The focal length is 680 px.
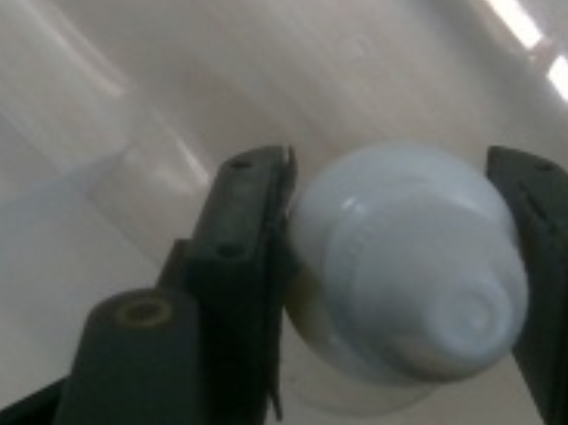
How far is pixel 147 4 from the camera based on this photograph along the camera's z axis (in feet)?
0.48

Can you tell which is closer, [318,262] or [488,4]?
[318,262]

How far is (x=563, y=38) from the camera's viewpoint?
0.14 metres

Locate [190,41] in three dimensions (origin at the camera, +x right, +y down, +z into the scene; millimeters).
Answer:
(-21, -38, 148)

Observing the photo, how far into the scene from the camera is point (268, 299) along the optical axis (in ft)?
0.26

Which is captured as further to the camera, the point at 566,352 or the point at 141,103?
the point at 141,103

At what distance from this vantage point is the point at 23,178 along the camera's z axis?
159 millimetres

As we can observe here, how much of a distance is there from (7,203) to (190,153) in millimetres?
45

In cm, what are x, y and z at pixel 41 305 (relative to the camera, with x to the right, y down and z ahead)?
(-5.8, 2.2, 16.7)

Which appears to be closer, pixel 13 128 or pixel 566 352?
pixel 566 352

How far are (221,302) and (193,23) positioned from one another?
0.09 m

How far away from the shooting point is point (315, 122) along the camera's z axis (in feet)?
0.50

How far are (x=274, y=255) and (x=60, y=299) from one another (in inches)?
3.84

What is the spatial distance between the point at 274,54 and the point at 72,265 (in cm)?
6.9

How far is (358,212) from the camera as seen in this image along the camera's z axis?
0.08 m

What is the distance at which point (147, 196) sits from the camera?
158 mm

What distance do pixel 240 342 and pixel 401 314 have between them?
18mm

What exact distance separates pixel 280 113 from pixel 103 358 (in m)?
0.10

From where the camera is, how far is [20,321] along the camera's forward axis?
0.17 m

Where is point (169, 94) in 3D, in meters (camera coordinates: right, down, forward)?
(-0.026, -0.027, 0.152)

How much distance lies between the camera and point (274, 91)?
150 mm
